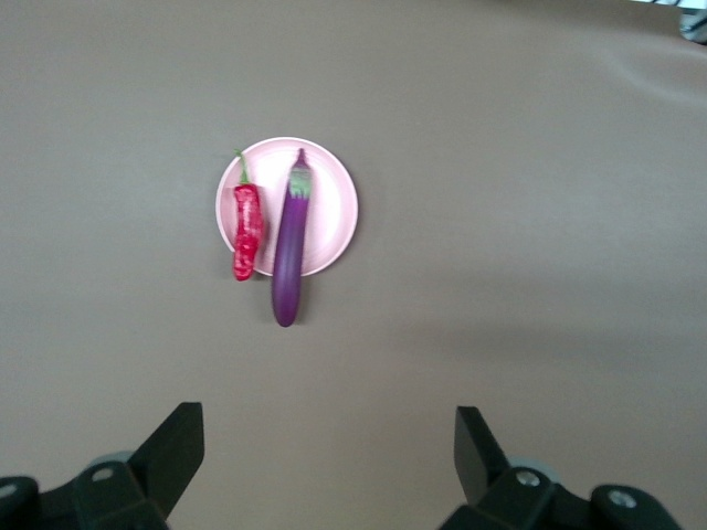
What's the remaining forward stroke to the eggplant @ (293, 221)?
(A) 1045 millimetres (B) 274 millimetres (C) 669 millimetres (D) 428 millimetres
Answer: D
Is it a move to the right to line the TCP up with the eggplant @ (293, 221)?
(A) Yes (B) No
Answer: B
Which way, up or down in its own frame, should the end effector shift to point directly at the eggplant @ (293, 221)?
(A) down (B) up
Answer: B
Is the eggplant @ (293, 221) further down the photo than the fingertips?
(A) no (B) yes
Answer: A
